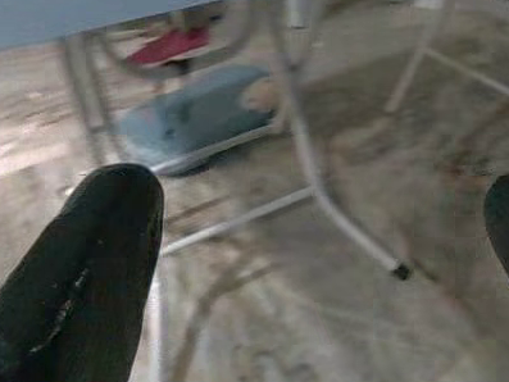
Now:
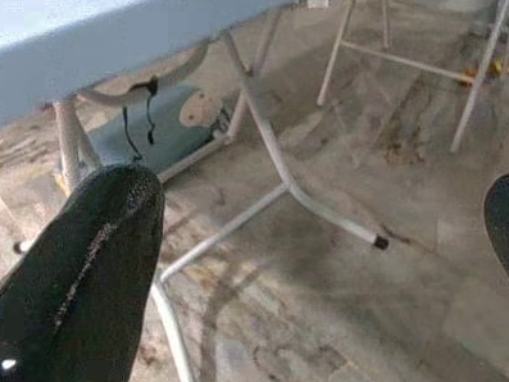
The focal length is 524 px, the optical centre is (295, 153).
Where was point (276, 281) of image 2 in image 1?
[282, 283]
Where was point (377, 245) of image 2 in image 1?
[398, 273]
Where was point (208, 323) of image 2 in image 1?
[201, 307]
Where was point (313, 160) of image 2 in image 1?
[362, 168]
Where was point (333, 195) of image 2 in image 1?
[371, 209]
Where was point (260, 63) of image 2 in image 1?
[304, 59]
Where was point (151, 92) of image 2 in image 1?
[182, 70]
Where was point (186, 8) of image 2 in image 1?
out of view
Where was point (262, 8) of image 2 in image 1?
[158, 8]
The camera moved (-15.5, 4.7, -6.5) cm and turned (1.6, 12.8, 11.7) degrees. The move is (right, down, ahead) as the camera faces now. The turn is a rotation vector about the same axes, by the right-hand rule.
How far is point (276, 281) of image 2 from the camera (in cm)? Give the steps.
In image 1: (282, 283)
Lens distortion: small
With the camera's turn undone = (282, 283) rotated by (-1.6, -12.8, -11.7) degrees = (192, 314)
Disparity in x = 192 − 276 = -84 px
Pixels from centre = 192 − 295 = -103 px
Depth = (focal length × move right − pixels from centre × move ahead) / disparity = (524 × (-15.5) − (-103) × (-6.5)) / (-84) = (-8122 − 669.5) / (-84) = -8791.5 / (-84) = 104.7 cm
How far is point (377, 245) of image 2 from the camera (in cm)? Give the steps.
In image 1: (398, 273)
Lens distortion: small
With the camera's turn undone = (398, 273) rotated by (-1.6, -12.8, -11.7) degrees = (304, 274)
Disparity in x = 304 − 377 = -73 px
Pixels from centre = 304 − 295 = 9 px
Depth = (focal length × move right − pixels from centre × move ahead) / disparity = (524 × (-15.5) − 9 × (-6.5)) / (-73) = (-8122 − (-58.5)) / (-73) = -8063.5 / (-73) = 110.5 cm
